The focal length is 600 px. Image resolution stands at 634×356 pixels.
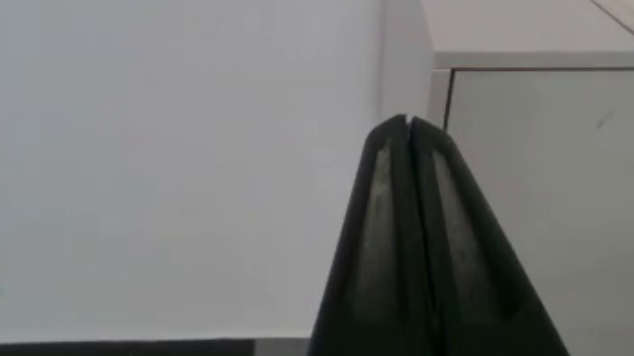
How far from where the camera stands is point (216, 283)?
76.8 cm

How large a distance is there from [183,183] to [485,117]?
43.5 centimetres

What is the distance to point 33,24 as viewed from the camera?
0.538 m

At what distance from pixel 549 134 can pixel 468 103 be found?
5.0 centimetres

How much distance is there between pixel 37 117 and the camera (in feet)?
1.969

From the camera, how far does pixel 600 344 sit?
43.6cm

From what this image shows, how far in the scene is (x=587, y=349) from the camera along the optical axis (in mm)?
439

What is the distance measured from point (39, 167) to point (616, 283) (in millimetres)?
559

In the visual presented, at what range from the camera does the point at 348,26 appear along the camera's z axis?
20.90 inches

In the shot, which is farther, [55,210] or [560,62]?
[55,210]

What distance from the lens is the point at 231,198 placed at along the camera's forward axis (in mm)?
669

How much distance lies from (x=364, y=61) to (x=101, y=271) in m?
0.428

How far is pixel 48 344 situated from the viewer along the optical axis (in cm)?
84.2

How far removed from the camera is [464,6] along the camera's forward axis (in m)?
0.282

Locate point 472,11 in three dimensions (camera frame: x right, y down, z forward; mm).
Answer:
(74, -79, 277)

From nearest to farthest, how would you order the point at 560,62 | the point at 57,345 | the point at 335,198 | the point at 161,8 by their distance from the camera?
the point at 560,62 < the point at 161,8 < the point at 335,198 < the point at 57,345

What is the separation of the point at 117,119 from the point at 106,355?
0.410 m

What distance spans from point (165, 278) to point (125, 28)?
13.38 inches

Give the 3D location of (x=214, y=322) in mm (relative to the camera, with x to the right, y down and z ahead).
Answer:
(-137, 195, 821)

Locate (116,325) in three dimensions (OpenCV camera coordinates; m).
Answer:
(-0.269, 0.198, 0.824)

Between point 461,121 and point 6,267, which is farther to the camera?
point 6,267

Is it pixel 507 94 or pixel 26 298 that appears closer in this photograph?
pixel 507 94

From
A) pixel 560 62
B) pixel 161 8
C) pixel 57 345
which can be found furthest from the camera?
pixel 57 345
